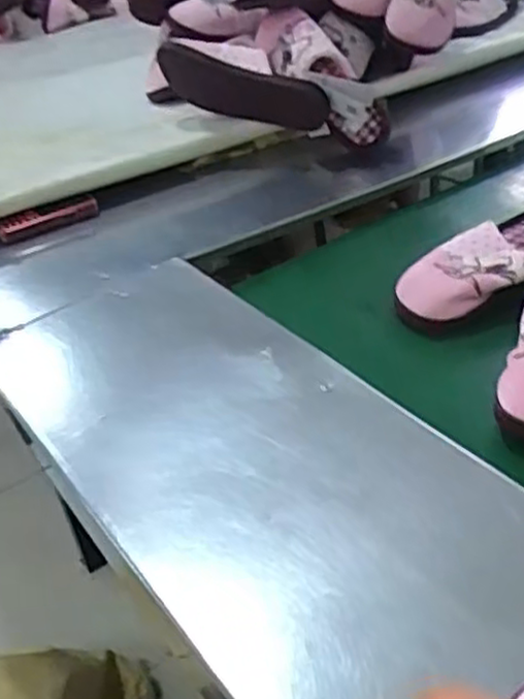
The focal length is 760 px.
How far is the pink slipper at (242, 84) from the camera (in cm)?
110.9
